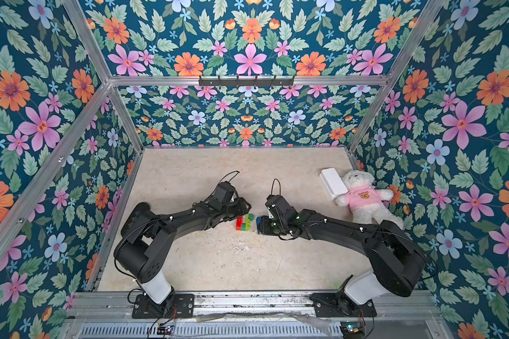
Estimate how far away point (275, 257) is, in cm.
85.9
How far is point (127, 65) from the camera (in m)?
0.91
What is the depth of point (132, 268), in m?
0.46
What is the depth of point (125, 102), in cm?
104.2
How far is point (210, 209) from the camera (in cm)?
70.1
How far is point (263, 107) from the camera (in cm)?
107.3
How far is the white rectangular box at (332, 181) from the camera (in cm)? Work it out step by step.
Real span ~ 13.9 cm
Opposite edges: (324, 168), (340, 194)
Span in the image = sqrt((340 - 324)**2 + (194 - 168)**2) = 31 px
Focal length ~ 220 px
Distance from the camera = focal length * real span / span in the image = 220 * 13.9 / 31 = 98.6 cm
